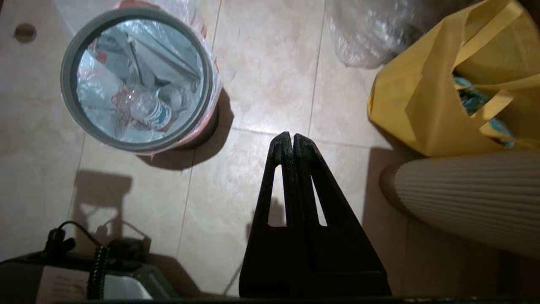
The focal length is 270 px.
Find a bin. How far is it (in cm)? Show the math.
Pixel: (66, 95)
Endpoints: (68, 44), (211, 115)
Size in the image = sqrt((211 - 68)^2 + (115 - 44)^2) = 160 px
Real size ≈ 27.9 cm
Distance = focal length * real size / size in the image = 270 * 27.9 / 160 = 47.1 cm
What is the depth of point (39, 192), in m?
0.73
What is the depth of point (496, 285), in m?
0.74
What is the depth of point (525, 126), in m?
0.52
